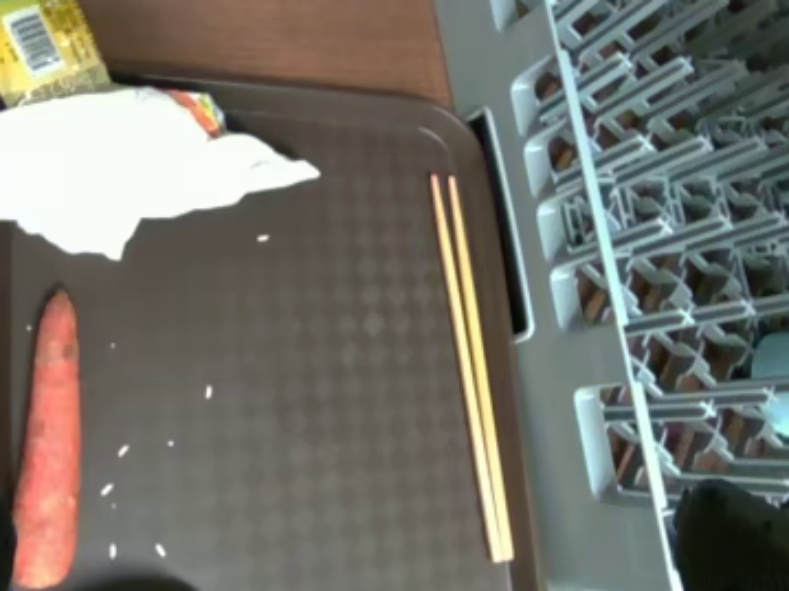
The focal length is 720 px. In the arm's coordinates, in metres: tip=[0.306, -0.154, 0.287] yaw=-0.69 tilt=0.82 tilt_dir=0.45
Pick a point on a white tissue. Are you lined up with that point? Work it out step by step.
White tissue: at (102, 159)
Spot straight below the gripper: (105, 475)
Gap right in the image ≈ -0.020 m
Gap up in the image ≈ 0.150 m
Image right, in the arm's axes = (cos(yaw), sin(yaw)) = (cos(-0.69), sin(-0.69)) = (0.771, -0.637)
Image up, in the arm's axes = (-sin(yaw), cos(yaw)) = (0.637, 0.771)
Move = gap right × image right + gap up × image up = -0.020 × (0.771, -0.637) + 0.150 × (0.637, 0.771) = (0.080, 0.128) m
Target = tip + move = (0.306, -0.154) + (0.080, 0.128) = (0.386, -0.026) m
Length of the move = √(0.080² + 0.128²) = 0.151 m
Lined up (within 0.02 m)? 0.151 ≥ 0.02, so no
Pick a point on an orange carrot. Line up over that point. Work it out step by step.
Orange carrot: at (47, 488)
Spot straight below the gripper: (105, 475)
Gap right in the image ≈ -0.028 m
Gap up in the image ≈ -0.006 m
Image right, in the arm's axes = (cos(yaw), sin(yaw)) = (cos(-0.69), sin(-0.69)) = (0.771, -0.637)
Image up, in the arm's axes = (-sin(yaw), cos(yaw)) = (0.637, 0.771)
Move = gap right × image right + gap up × image up = -0.028 × (0.771, -0.637) + (-0.006) × (0.637, 0.771) = (-0.025, 0.013) m
Target = tip + move = (0.306, -0.154) + (-0.025, 0.013) = (0.281, -0.141) m
Length of the move = √((-0.025)² + 0.013²) = 0.028 m
Lined up to begin with (within 0.02 m)? 0.028 ≥ 0.02, so no
